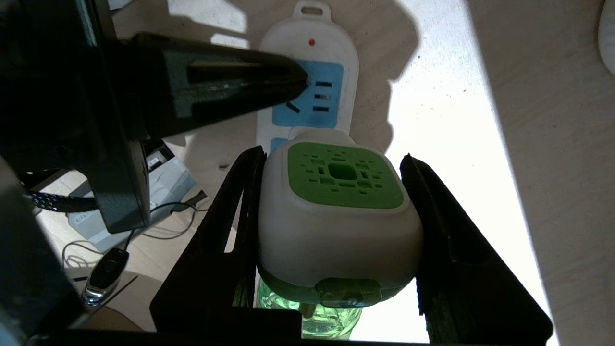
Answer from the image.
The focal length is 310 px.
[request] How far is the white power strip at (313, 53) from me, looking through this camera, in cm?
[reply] Somewhere near 17.9 cm.
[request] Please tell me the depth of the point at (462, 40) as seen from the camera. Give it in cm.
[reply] That's 18.5 cm.
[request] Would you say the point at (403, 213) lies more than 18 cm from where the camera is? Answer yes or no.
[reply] No
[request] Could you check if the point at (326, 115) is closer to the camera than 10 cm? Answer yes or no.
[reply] No
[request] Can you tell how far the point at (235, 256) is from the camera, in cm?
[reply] Somewhere near 7.3 cm.
